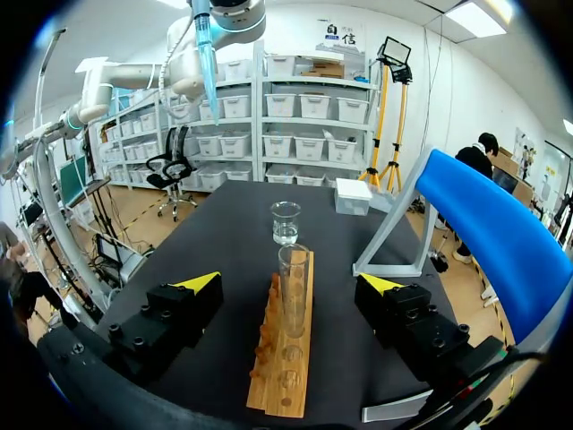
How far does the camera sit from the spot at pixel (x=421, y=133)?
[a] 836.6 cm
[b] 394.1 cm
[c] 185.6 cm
c

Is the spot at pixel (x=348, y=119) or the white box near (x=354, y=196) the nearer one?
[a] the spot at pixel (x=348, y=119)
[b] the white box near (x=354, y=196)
b

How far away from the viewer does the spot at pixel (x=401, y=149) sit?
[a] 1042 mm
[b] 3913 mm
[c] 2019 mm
c

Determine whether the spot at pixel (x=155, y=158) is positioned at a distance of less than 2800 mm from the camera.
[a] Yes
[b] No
a

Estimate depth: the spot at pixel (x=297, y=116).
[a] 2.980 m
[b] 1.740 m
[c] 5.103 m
b

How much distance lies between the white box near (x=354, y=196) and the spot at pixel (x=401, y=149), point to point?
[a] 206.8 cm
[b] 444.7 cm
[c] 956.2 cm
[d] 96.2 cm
a

